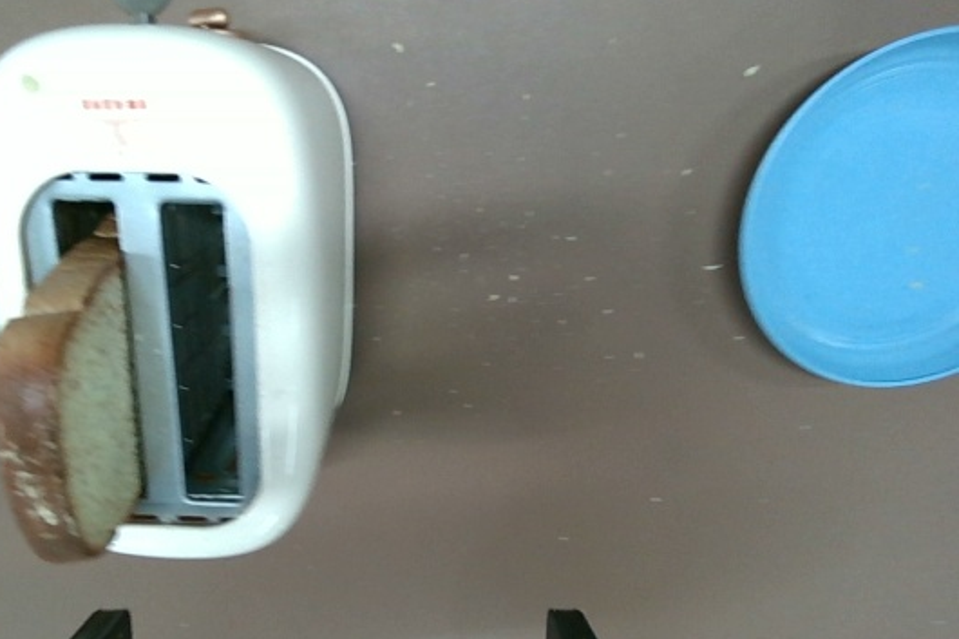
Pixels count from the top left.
**Question:** Someone wants to drag the slice to the blue plate at (x=847, y=243). Do they drag it right or left in the picture?
[A] left
[B] right
**Answer:** B

**Question:** In the camera frame, which vertical direction should the end effector take to move away from the blue plate at (x=847, y=243): up or down?
[A] up
[B] down
**Answer:** B

**Question:** Using the slice as the baseline, is the blue plate at (x=847, y=243) closer to the camera or farther from it?
[A] farther
[B] closer
**Answer:** A

**Question:** Looking at the frame, which way is the blue plate at (x=847, y=243) from the slice, up or down?
[A] down
[B] up
**Answer:** B

